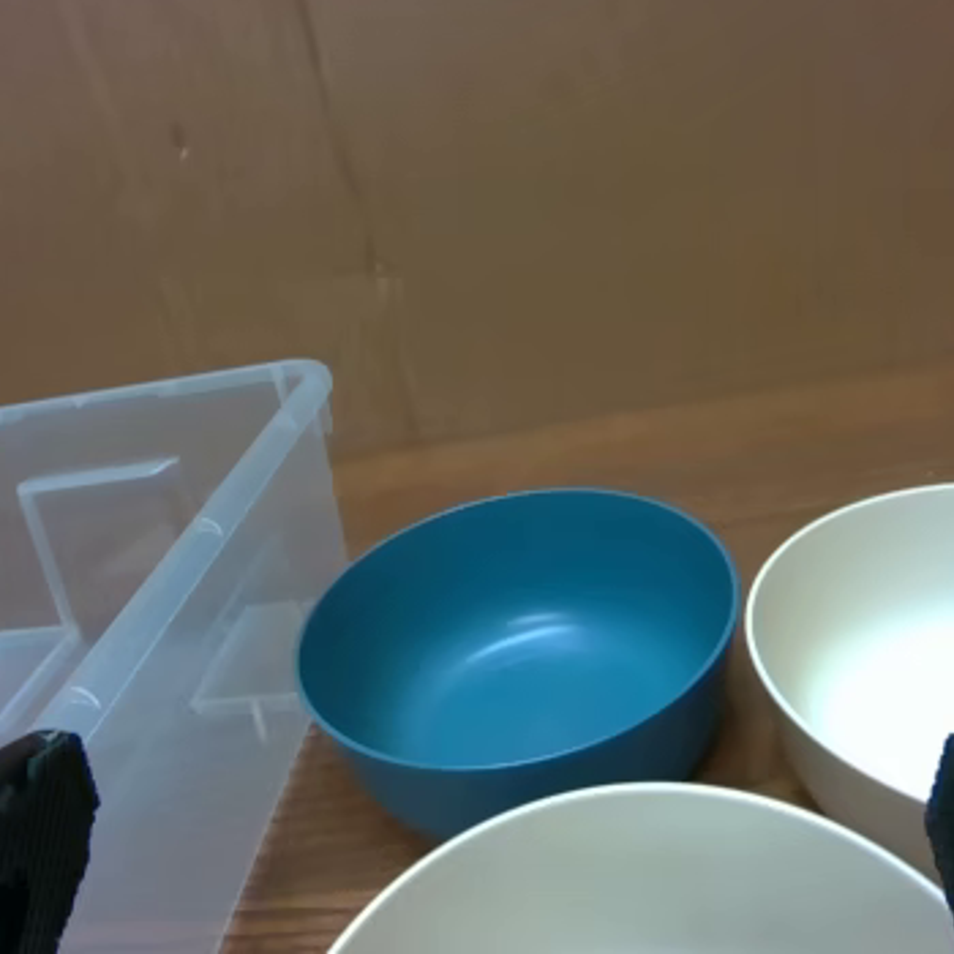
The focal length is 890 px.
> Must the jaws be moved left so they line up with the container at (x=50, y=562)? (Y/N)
Y.
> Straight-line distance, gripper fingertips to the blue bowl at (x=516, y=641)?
0.31 m.
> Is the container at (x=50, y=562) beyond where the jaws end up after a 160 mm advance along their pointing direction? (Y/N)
Y.
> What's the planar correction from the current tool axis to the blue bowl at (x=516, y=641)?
Right 0.01 m; down 0.17 m.
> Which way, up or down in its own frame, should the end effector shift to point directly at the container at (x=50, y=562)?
Down.
